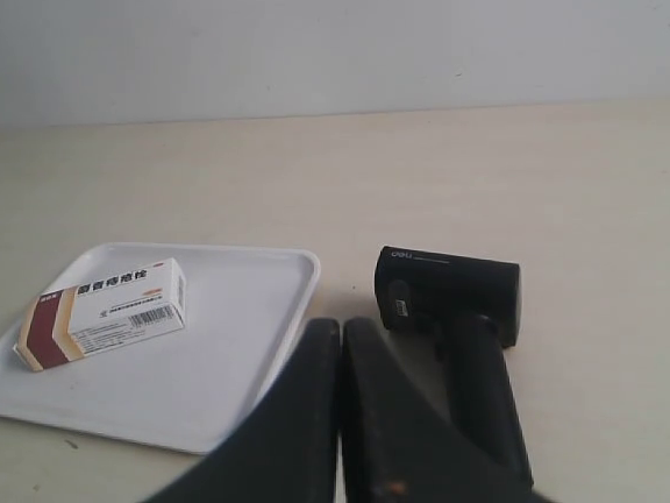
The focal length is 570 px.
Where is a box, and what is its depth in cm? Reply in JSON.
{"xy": [121, 310], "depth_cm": 44.1}
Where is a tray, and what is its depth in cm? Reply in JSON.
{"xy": [178, 389], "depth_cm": 40.8}
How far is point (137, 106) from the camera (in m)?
0.771
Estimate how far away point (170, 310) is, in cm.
44.3
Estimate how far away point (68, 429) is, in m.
0.398
